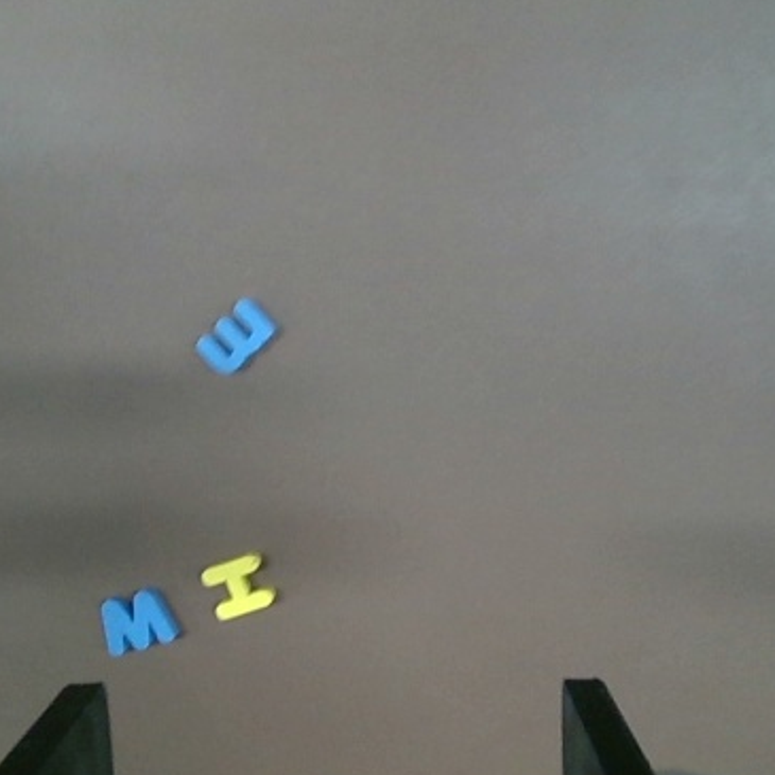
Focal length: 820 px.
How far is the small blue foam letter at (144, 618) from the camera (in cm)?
46.5
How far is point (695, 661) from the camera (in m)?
0.43
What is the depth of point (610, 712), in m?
0.14
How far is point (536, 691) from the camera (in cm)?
44.3
